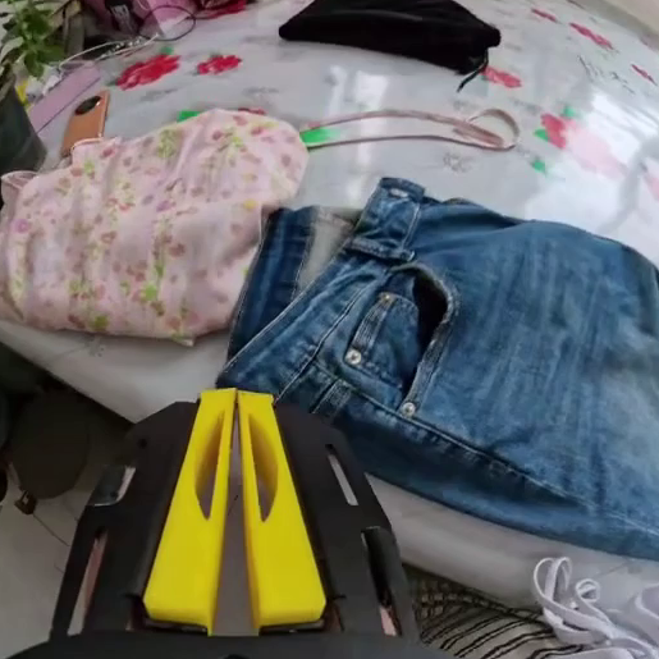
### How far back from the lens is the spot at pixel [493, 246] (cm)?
approx. 34.4 centimetres

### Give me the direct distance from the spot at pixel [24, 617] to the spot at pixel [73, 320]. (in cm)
approx. 174.0 centimetres

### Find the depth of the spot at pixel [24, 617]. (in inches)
approx. 33.8 inches

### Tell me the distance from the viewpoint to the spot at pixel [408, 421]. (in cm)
approx. 28.8 centimetres

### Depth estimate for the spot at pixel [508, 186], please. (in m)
approx. 0.486 metres

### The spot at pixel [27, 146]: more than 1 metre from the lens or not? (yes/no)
no

